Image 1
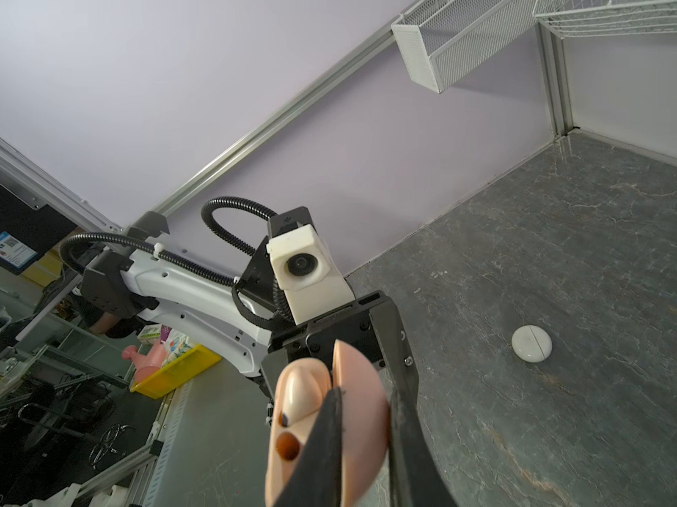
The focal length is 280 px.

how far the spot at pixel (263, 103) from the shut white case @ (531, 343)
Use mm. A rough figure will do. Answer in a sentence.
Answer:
The Euclidean distance from the spot at pixel (263, 103) to the shut white case @ (531, 343) measures 619 mm.
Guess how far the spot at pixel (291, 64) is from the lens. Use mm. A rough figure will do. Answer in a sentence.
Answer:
From the lens, the spot at pixel (291, 64) is about 553 mm away.
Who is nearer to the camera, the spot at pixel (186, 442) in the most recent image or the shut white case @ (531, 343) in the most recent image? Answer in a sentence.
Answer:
Weighing the spot at pixel (186, 442) in the most recent image against the shut white case @ (531, 343) in the most recent image for camera distance, the nearer is the shut white case @ (531, 343) in the most recent image.
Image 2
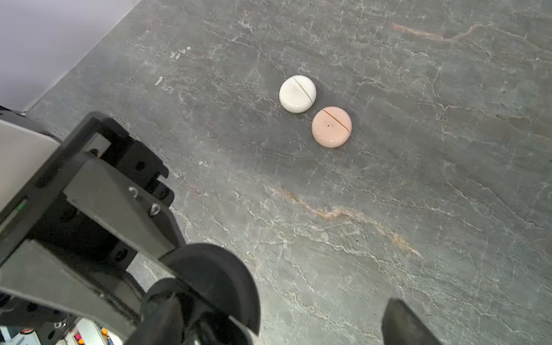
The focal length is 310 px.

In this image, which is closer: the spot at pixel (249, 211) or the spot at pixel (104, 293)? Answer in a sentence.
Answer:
Between the spot at pixel (249, 211) and the spot at pixel (104, 293), the one more in the foreground is the spot at pixel (104, 293).
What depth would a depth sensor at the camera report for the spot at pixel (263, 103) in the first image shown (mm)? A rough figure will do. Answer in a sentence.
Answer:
Looking through the camera, the spot at pixel (263, 103) in the first image shown is about 586 mm away.
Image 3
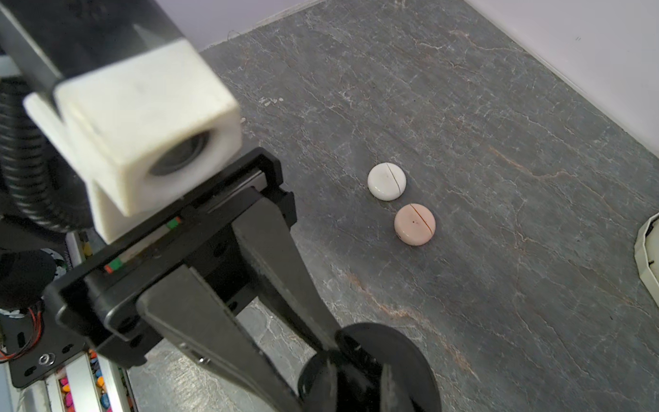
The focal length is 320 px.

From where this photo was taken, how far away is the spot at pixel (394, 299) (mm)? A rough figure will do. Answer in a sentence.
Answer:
From where the picture was taken, the spot at pixel (394, 299) is about 364 mm away.
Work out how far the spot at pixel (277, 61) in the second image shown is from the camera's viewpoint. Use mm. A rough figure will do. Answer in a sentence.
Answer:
Measured from the camera, the spot at pixel (277, 61) in the second image shown is 444 mm away.
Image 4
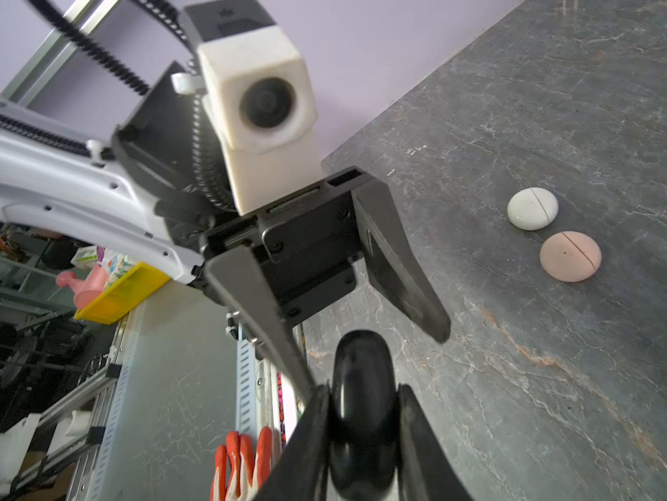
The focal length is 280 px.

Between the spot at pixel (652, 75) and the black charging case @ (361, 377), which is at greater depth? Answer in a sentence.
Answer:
Of the spot at pixel (652, 75) and the black charging case @ (361, 377), the one with the larger depth is the spot at pixel (652, 75).
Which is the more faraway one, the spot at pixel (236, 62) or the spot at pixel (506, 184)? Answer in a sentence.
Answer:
In this photo, of the spot at pixel (236, 62) and the spot at pixel (506, 184), the more distant one is the spot at pixel (506, 184).
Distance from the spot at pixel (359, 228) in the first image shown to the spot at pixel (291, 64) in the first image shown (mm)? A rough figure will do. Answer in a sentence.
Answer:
A straight line from the spot at pixel (291, 64) in the first image shown to the spot at pixel (359, 228) in the first image shown would be 371 mm long.
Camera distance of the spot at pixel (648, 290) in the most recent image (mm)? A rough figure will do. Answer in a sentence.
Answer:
The photo places the spot at pixel (648, 290) in the most recent image at a depth of 225 mm.
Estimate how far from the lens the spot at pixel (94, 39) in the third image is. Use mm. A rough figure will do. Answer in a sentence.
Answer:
Along the camera's viewing axis, the spot at pixel (94, 39) in the third image is 73 mm out.
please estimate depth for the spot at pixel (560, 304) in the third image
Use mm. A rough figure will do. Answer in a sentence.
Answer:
The camera depth at the spot at pixel (560, 304) in the third image is 349 mm.
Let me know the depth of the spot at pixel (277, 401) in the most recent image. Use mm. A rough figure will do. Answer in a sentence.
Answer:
The camera's distance to the spot at pixel (277, 401) in the most recent image comes out to 418 mm.
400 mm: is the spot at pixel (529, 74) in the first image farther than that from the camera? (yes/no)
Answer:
yes
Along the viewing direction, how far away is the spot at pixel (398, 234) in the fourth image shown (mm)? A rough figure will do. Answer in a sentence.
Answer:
The estimated depth of the spot at pixel (398, 234) in the fourth image shown from the camera is 138 mm.
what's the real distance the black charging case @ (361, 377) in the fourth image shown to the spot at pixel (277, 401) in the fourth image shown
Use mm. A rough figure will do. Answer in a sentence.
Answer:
The estimated distance from the spot at pixel (277, 401) in the fourth image shown to the black charging case @ (361, 377) in the fourth image shown is 383 mm.
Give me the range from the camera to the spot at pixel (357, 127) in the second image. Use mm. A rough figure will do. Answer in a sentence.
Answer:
The distance between the lens and the spot at pixel (357, 127) in the second image is 390 mm.
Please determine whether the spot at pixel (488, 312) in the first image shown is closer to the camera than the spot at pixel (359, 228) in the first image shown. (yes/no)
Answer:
yes
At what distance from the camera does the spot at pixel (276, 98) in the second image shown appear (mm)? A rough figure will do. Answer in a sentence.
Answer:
Seen from the camera, the spot at pixel (276, 98) in the second image shown lies at a depth of 428 mm.
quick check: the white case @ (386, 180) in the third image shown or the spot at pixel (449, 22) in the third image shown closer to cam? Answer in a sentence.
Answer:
Of the spot at pixel (449, 22) in the third image shown and the white case @ (386, 180) in the third image shown, the one nearer the lens is the white case @ (386, 180) in the third image shown.
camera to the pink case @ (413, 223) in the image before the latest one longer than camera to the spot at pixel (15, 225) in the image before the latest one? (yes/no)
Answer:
yes
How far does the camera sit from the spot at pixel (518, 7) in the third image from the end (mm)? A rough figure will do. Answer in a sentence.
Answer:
The distance from the camera to the spot at pixel (518, 7) in the third image from the end is 377 mm.
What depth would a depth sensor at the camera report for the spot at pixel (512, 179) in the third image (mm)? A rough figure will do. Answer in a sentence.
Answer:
Judging by eye, the spot at pixel (512, 179) in the third image is 422 mm from the camera.
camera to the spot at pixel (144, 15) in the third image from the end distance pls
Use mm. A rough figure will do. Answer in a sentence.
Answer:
Along the camera's viewing axis, the spot at pixel (144, 15) in the third image from the end is 539 mm out.
